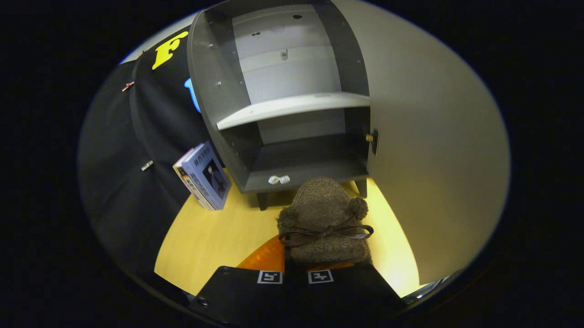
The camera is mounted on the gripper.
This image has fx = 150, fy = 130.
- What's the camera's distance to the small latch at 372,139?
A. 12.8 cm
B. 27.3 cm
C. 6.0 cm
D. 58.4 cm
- B
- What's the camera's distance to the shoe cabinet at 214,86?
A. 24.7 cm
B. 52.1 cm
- A
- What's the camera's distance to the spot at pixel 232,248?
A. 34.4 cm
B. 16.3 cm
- A
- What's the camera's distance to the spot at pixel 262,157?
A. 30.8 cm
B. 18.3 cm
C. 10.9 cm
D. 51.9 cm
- D
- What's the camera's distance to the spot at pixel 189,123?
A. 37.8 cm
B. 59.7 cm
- B
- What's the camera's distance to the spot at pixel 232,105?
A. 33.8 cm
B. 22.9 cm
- A
